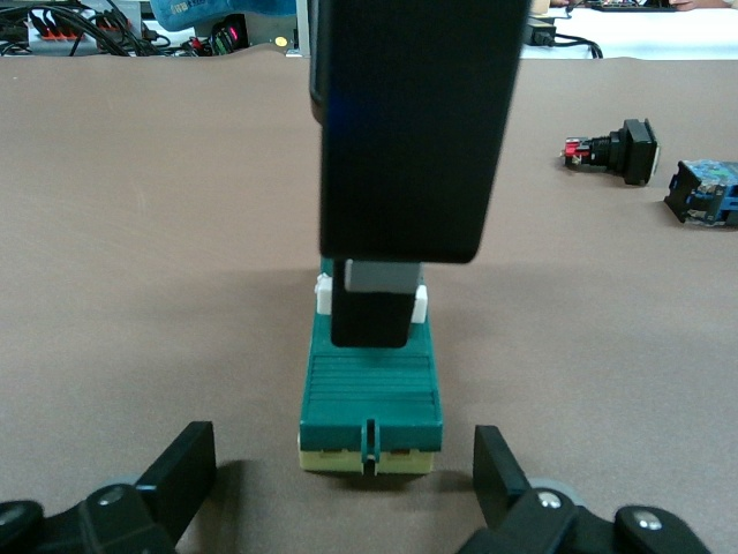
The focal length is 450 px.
(1) how much the gripper must go left-right, up-down and front-back for touching the load switch at pixel column 370, row 397?
Solution: right by 1.0 cm, up by 2.9 cm, back by 2.5 cm
